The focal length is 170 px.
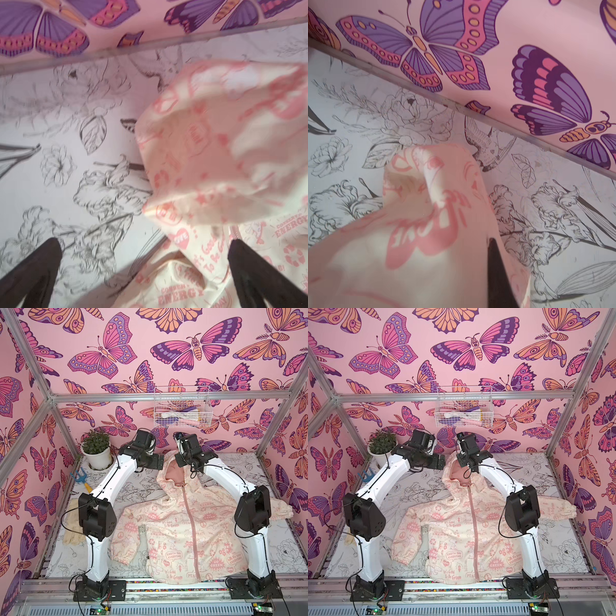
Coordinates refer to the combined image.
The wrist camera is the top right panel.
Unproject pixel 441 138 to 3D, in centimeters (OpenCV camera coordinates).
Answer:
(-3.7, -2.7, 33.0)

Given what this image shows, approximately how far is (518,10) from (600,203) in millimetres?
336

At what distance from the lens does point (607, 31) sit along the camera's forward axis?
0.578ft

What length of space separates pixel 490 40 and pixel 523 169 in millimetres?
209

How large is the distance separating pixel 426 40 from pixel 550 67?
203mm

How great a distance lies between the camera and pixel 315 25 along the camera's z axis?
381 millimetres

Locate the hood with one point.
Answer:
(426,202)

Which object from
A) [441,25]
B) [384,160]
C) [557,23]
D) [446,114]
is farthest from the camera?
[446,114]

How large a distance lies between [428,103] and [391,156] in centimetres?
12.0

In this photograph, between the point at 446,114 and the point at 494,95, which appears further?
the point at 446,114

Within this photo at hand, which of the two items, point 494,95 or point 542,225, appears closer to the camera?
point 542,225

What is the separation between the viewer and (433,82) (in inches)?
14.25

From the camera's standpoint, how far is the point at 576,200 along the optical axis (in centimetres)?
30.1

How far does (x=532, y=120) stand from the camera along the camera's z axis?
0.329m

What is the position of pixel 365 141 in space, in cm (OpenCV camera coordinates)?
(-16.2, -2.0, 32.0)

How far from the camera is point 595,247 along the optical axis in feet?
0.897

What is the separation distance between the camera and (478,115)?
1.202ft

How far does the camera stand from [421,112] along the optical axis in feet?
1.140
